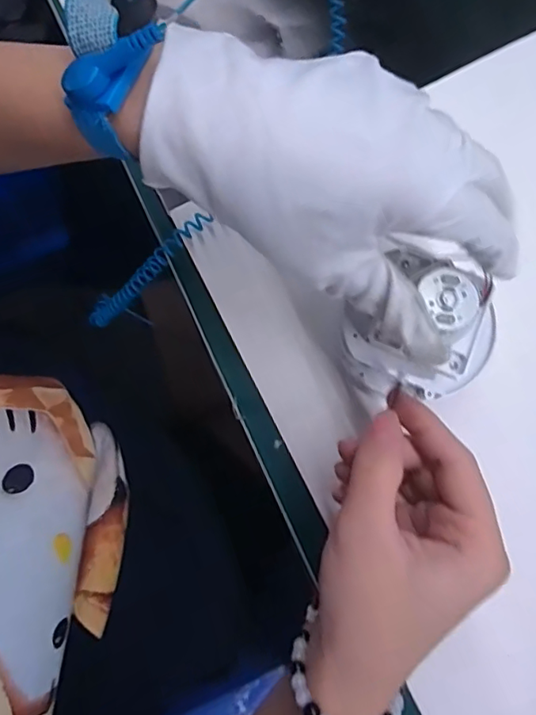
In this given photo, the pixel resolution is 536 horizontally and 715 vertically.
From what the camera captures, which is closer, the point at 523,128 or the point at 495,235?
the point at 495,235

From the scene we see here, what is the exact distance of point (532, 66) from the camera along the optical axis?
0.956 ft

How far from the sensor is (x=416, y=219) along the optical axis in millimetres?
170

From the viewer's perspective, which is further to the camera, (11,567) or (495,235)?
(11,567)

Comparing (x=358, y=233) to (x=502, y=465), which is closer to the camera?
(x=358, y=233)

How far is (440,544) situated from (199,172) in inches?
6.29

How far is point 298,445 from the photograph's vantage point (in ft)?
0.92

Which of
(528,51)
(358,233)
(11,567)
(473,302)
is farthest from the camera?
(528,51)

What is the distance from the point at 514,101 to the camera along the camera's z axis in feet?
0.96

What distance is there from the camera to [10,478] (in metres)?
0.27

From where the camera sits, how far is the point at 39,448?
0.29 meters

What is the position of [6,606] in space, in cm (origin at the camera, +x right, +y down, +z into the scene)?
(-11.6, 10.6, 25.3)

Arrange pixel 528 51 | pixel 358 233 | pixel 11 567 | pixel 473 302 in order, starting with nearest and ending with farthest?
1. pixel 358 233
2. pixel 473 302
3. pixel 11 567
4. pixel 528 51

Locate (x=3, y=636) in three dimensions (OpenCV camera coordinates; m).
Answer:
(-0.114, 0.116, 0.248)

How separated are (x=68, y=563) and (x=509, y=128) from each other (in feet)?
1.09

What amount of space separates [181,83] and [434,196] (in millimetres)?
90

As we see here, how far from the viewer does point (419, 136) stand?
0.528 ft

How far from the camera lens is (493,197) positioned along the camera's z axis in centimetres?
18.4

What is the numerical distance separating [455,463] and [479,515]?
1.9 centimetres

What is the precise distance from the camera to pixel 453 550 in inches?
8.18

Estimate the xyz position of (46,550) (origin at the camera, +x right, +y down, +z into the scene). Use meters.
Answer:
(-0.108, 0.089, 0.272)

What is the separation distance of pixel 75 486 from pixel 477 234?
238 mm

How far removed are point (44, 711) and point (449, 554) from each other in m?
0.19
